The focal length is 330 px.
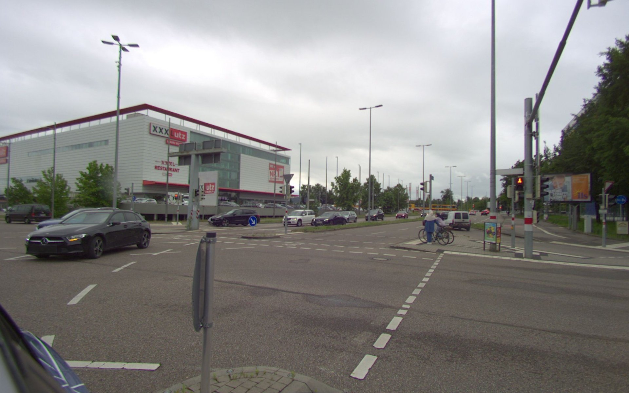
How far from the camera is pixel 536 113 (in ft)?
38.4

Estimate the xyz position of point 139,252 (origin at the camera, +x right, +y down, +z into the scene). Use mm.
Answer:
(-6052, 1961, 11608)

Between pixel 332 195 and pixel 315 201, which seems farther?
pixel 332 195

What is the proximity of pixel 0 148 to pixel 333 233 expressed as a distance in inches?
2102

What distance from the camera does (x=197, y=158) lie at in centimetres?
2510

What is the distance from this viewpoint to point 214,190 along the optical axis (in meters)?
40.2

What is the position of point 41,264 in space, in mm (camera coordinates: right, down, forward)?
(-7104, 1781, 8673)

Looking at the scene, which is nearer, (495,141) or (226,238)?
(495,141)

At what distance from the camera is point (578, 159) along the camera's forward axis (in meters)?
37.6

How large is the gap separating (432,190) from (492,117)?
14.4 ft

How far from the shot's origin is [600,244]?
68.5 feet

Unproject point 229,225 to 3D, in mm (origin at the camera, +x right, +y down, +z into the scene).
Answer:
(-7464, 2758, 30417)

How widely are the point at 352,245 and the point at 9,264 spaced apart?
1254cm

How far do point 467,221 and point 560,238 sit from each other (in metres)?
6.73

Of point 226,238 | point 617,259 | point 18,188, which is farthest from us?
point 18,188

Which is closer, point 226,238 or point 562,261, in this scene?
point 562,261

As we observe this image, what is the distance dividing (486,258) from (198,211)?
20.3m

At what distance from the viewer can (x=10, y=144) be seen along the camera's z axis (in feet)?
159

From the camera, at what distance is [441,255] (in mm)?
12675

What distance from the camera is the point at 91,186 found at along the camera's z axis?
140 feet

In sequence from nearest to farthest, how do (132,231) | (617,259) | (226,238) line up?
(132,231) → (617,259) → (226,238)

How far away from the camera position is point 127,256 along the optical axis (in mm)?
10540

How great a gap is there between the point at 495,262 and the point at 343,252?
537 cm
